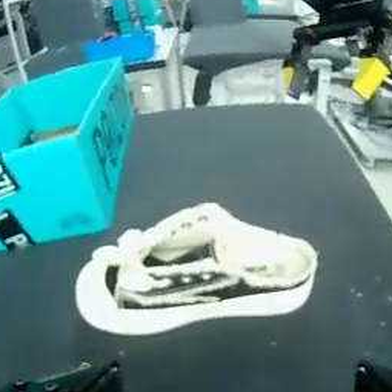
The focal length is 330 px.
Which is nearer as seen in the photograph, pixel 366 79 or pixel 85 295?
pixel 366 79

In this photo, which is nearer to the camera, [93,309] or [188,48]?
[93,309]

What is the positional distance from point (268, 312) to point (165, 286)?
4.76 inches

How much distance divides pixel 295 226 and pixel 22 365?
395 mm

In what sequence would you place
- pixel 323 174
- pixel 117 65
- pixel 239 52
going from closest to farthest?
pixel 323 174 → pixel 117 65 → pixel 239 52

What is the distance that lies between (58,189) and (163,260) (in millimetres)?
184

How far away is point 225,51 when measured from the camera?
1255 millimetres

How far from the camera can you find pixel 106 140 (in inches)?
19.58

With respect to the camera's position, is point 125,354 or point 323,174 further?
point 323,174

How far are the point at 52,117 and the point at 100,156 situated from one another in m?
0.378

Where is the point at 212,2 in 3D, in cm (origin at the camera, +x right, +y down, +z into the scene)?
(6.8, -133.9, 194.5)

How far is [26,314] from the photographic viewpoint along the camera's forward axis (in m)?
0.360

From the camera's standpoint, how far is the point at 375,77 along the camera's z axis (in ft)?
0.828

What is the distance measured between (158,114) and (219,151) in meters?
0.237

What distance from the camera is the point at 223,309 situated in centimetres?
32.9

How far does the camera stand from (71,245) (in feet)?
1.466

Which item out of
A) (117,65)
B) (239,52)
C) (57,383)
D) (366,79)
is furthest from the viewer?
(239,52)

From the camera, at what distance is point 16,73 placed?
313.8cm

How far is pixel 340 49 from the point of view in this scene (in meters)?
1.279

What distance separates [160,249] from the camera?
331 millimetres

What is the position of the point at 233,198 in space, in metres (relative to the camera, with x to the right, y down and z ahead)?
(0.055, 0.004, 0.484)

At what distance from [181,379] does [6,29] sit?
4014 mm

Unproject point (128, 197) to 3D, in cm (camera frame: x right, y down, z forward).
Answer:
(-10.8, 0.0, 51.6)
